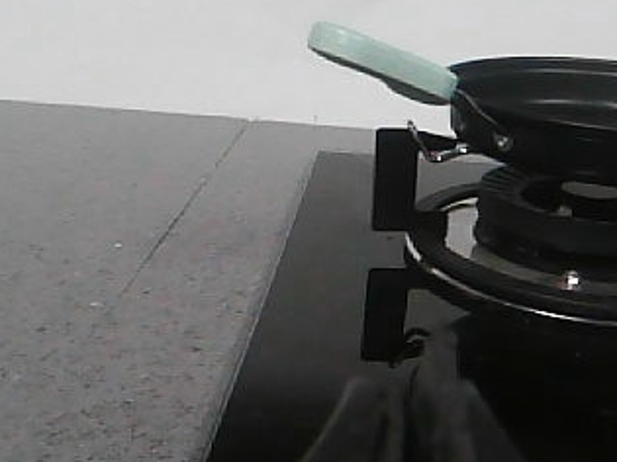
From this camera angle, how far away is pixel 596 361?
356mm

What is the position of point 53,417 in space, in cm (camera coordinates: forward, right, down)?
(31.9, -8.0, 6.0)

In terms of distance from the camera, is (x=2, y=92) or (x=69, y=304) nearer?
(x=69, y=304)

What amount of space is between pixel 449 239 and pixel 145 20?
1.179ft

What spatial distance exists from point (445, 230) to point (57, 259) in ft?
0.580

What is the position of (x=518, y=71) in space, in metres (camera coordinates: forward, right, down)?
(0.496, 0.110, -0.084)

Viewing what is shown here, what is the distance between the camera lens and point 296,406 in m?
0.323

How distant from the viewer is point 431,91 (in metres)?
0.364

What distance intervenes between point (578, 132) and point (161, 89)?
0.435 meters

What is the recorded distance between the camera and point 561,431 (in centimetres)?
30.8

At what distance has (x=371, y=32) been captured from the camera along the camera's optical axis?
703 mm

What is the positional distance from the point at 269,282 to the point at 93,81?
362 mm

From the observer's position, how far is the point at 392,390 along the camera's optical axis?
0.114 m

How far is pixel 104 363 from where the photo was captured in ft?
1.165

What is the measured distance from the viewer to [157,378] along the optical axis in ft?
1.131

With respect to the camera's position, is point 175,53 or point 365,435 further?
point 175,53

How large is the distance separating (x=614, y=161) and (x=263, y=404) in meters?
0.162

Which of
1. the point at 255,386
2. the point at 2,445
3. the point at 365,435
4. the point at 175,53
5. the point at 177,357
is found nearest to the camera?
the point at 365,435

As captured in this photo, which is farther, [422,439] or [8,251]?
[8,251]

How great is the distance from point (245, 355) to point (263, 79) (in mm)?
401

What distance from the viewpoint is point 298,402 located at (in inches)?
12.76

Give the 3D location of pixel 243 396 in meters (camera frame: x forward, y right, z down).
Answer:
(0.329, -0.021, 0.056)

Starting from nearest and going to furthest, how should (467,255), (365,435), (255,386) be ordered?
(365,435)
(255,386)
(467,255)
